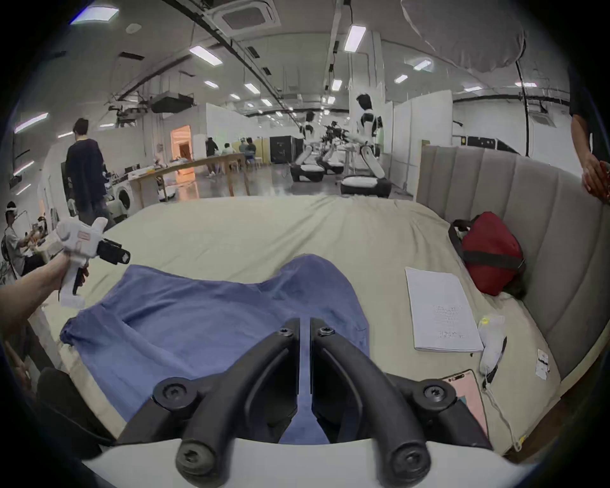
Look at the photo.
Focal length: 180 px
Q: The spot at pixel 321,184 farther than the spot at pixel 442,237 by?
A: approximately 303.1 cm
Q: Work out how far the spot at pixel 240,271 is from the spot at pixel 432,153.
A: approximately 99.7 cm
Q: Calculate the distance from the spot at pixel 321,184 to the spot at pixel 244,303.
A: approximately 353.0 cm
